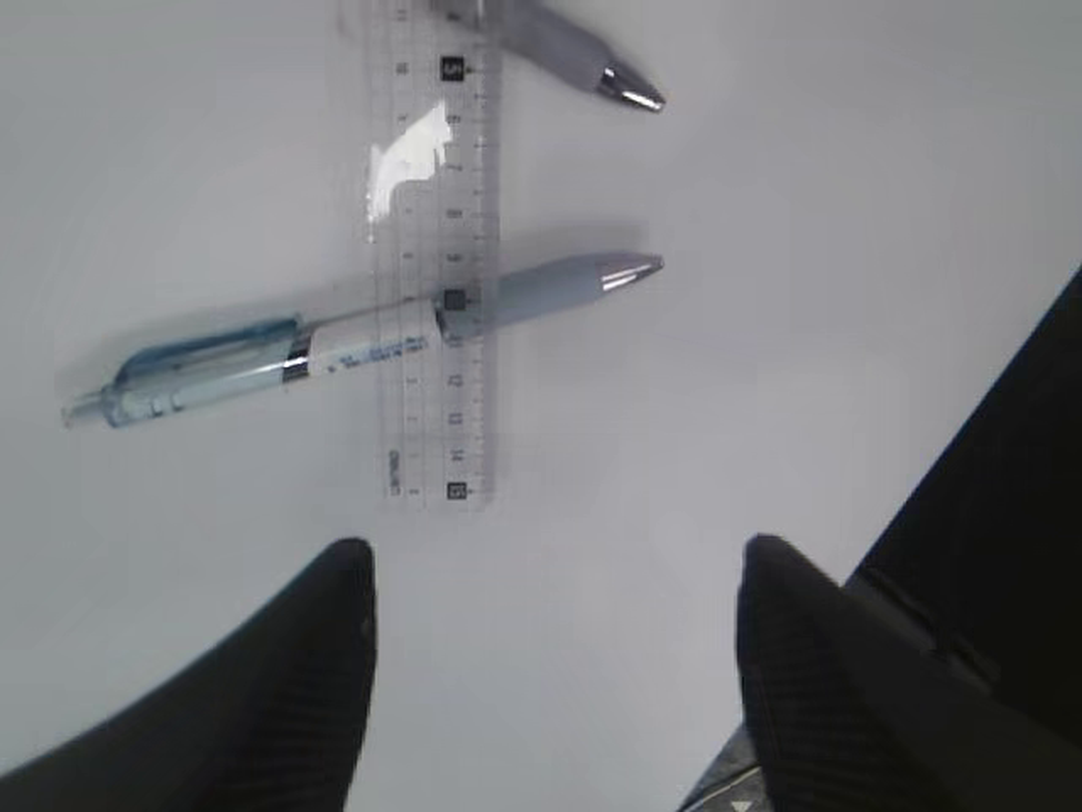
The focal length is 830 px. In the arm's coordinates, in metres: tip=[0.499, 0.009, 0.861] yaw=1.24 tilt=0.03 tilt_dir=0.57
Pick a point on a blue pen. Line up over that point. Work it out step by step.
Blue pen: at (340, 347)
Going straight down, the gripper lands at: (546, 362)
Error right in the image ≈ -0.049 m
Error up in the image ≈ 0.007 m
Image right, in the arm's axes = (cos(yaw), sin(yaw)) = (cos(1.24), sin(1.24)) = (0.325, 0.946)
Image up, in the arm's axes = (-sin(yaw), cos(yaw)) = (-0.946, 0.325)
Move = error right × image right + error up × image up = -0.049 × (0.325, 0.946) + 0.007 × (-0.946, 0.325) = (-0.023, -0.044) m
Goal = tip + move = (0.499, 0.009) + (-0.023, -0.044) = (0.476, -0.035) m
Length of the move = √((-0.023)² + (-0.044)²) = 0.050 m
Lined up already (within 0.02 m)? 0.050 ≥ 0.02, so no
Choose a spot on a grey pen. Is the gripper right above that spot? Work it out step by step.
Grey pen: at (584, 58)
Going straight down, the gripper lands at: (546, 362)
Error right in the image ≈ 0.007 m
Error up in the image ≈ 0.071 m
Image right, in the arm's axes = (cos(yaw), sin(yaw)) = (cos(1.24), sin(1.24)) = (0.325, 0.946)
Image up, in the arm's axes = (-sin(yaw), cos(yaw)) = (-0.946, 0.325)
Move = error right × image right + error up × image up = 0.007 × (0.325, 0.946) + 0.071 × (-0.946, 0.325) = (-0.065, 0.030) m
Goal = tip + move = (0.499, 0.009) + (-0.065, 0.030) = (0.434, 0.039) m
Length of the move = √((-0.065)² + 0.030²) = 0.072 m
Lined up (within 0.02 m)? 0.072 ≥ 0.02, so no
